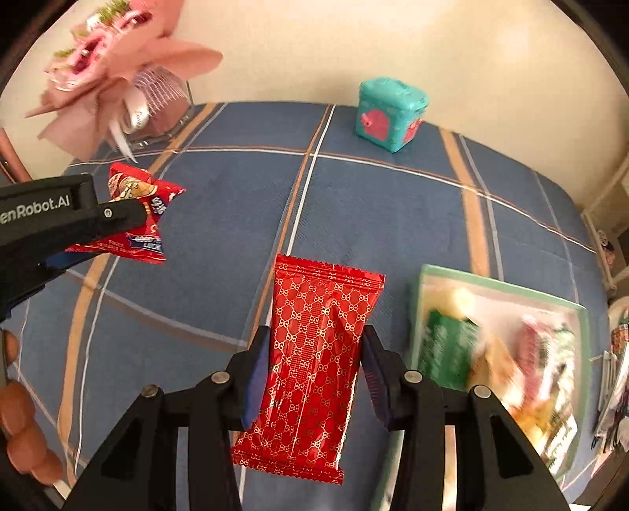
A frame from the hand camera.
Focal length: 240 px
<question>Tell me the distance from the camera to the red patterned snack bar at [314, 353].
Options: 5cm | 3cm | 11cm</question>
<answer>11cm</answer>
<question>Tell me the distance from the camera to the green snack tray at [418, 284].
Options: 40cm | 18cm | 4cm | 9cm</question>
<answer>18cm</answer>
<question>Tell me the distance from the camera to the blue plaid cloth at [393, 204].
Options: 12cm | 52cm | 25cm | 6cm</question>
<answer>25cm</answer>
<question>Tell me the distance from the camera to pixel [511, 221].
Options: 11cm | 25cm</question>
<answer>25cm</answer>
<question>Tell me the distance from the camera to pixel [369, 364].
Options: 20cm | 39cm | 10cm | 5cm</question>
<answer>10cm</answer>
